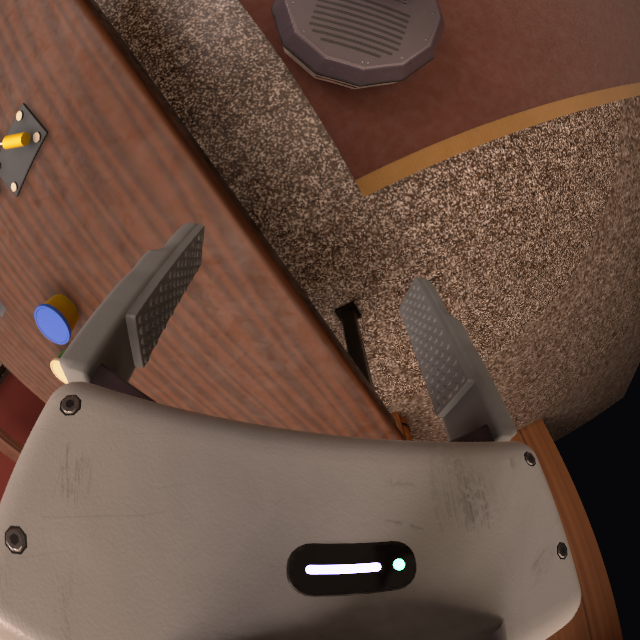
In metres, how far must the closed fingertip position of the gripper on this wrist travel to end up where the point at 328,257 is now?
1.222

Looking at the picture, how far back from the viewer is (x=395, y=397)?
6.544ft

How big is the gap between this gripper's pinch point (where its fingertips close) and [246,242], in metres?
0.353

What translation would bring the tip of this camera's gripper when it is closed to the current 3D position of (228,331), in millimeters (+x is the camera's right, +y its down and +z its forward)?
(-173, 47, 427)

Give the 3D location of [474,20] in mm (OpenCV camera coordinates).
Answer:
(612, -1187, 660)

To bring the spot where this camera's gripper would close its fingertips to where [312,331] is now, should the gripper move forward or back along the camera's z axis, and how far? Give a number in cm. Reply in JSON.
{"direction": "forward", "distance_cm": 43.8}

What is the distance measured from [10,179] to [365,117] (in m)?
1.112

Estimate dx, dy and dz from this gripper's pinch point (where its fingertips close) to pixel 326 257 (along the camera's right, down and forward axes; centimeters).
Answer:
(3.4, -25.5, 119.4)

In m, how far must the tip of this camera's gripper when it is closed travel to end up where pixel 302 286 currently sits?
1.289

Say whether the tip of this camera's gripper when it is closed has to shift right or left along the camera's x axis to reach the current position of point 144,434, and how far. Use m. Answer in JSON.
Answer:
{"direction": "left", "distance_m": 0.022}

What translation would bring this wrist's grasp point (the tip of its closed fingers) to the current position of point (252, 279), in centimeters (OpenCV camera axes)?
(-11.0, -4.5, 36.1)

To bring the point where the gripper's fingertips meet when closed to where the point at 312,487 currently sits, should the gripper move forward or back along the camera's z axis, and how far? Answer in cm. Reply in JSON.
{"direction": "back", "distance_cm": 10.3}

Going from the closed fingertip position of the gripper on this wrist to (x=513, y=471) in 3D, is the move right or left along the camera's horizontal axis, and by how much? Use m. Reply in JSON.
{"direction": "right", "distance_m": 0.047}

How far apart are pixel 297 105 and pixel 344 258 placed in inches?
27.30

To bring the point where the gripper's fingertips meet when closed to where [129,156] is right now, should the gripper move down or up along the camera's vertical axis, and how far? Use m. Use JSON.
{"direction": "up", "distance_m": 0.226}

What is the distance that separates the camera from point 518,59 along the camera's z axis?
740 mm

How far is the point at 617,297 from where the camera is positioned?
1.577m

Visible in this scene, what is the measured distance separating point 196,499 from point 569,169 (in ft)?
6.005

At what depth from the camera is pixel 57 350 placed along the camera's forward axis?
58.0 cm

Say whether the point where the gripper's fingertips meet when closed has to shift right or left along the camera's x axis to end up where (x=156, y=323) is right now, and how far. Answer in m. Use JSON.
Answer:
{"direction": "left", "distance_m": 0.050}
